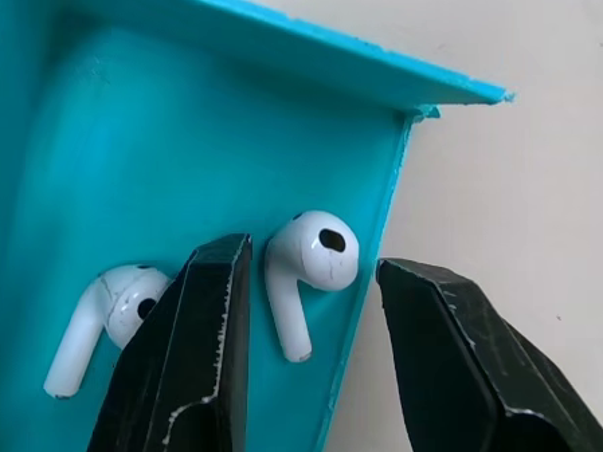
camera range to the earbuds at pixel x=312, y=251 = 94 mm.
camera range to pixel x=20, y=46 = 78 mm.
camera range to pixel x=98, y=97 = 97 mm.
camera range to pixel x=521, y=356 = 69 mm.
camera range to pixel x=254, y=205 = 105 mm.
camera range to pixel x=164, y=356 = 65 mm.
